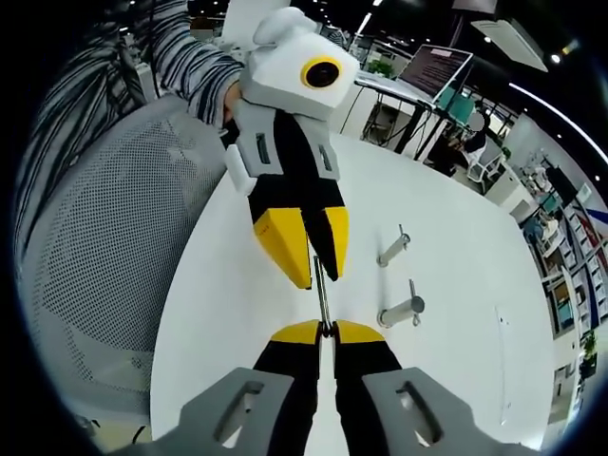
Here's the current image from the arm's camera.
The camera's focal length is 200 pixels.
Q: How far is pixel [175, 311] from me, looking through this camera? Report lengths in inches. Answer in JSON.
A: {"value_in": 6.6}
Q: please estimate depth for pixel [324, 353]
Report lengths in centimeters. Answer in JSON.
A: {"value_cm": 18.5}
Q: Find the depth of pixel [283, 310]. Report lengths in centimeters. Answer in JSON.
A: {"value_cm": 20.5}
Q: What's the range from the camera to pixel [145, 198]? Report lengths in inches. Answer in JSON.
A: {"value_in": 6.9}
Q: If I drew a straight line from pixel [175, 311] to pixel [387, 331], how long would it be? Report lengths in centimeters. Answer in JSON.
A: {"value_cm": 24.8}
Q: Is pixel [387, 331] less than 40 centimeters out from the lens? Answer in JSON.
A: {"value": true}
